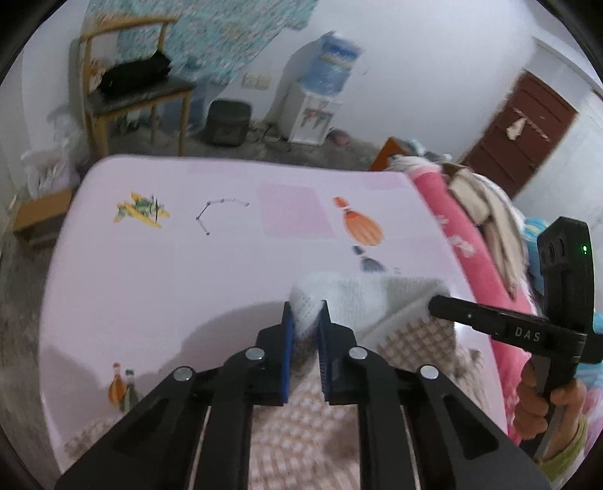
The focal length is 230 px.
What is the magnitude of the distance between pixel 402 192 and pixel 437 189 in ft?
0.353

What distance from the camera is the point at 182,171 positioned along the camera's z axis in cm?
25.7

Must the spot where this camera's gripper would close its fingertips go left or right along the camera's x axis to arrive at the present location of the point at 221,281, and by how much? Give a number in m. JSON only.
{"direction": "left", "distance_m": 0.073}

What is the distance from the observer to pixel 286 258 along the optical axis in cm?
24.4

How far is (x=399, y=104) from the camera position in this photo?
1.310 metres

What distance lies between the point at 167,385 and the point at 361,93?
1611mm

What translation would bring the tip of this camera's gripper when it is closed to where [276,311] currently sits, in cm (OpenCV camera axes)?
(-2.3, 1.7, 7.5)

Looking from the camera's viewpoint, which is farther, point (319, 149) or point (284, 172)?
point (319, 149)

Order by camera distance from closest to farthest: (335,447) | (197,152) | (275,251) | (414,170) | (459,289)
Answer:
1. (335,447)
2. (275,251)
3. (459,289)
4. (414,170)
5. (197,152)

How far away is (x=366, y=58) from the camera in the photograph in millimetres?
971

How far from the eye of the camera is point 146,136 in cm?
95.2

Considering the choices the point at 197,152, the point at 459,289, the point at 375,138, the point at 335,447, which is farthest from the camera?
the point at 375,138

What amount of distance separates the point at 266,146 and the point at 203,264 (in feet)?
3.878

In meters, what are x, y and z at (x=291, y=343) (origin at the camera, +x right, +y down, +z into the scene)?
(-0.004, 0.040, 0.098)

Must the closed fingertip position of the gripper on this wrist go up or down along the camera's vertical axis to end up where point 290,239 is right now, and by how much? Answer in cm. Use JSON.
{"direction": "up", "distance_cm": 5.1}

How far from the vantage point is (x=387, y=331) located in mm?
192

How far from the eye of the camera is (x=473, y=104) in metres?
1.381

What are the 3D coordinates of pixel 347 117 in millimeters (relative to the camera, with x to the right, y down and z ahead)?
(305, -906, 1323)

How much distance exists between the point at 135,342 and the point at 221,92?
1.412 m

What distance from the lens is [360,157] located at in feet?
5.025

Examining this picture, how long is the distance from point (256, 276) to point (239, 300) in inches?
1.23

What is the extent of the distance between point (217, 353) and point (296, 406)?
74 millimetres

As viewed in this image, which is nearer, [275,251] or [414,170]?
[275,251]

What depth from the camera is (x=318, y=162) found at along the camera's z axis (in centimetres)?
128.3

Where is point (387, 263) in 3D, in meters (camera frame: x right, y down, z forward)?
(0.113, 0.012, 0.289)

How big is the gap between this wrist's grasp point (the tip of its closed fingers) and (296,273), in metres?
0.109

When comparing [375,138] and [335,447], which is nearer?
[335,447]
